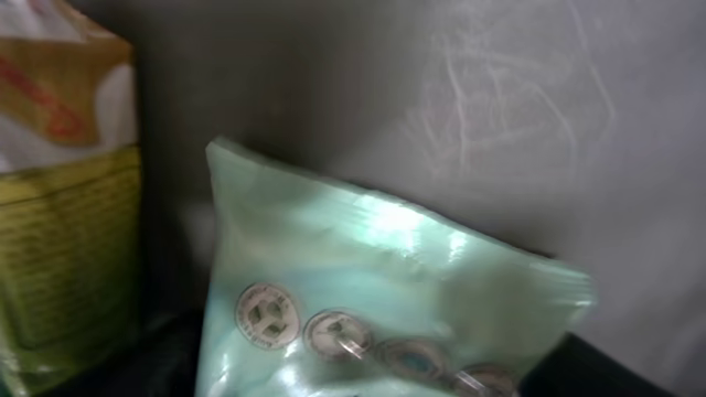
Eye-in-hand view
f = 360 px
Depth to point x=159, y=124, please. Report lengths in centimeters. About 8.3 centimeters.
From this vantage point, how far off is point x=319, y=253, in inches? About 3.1 inches.
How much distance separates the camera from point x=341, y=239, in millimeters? About 78 millimeters.
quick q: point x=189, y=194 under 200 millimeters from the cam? Yes.
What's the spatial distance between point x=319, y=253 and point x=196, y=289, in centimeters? About 4.3 centimeters.
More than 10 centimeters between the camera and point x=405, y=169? No.
